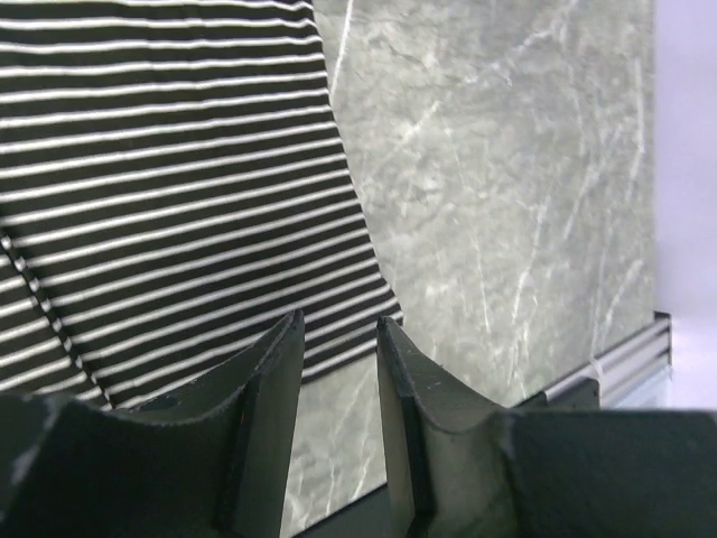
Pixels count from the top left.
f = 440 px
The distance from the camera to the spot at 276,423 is 4.3 inches.
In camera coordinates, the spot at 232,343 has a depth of 9.7 inches.
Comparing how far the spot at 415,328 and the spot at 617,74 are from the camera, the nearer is the spot at 415,328.
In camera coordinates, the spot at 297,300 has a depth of 10.5 inches.
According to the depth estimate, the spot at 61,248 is 7.8 inches from the camera.
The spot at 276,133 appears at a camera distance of 9.8 inches.
